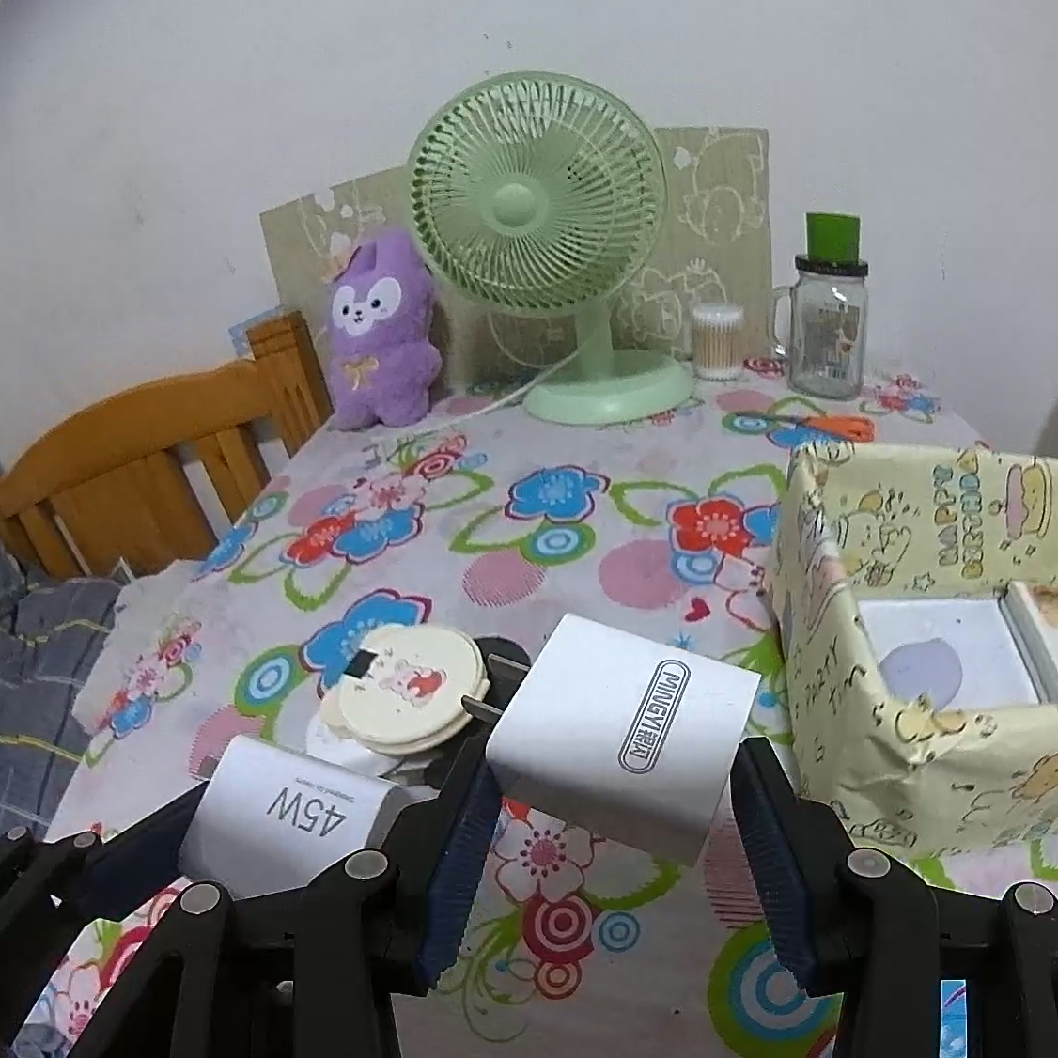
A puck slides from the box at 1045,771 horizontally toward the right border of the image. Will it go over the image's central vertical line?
no
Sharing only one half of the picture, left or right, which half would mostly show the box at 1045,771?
right
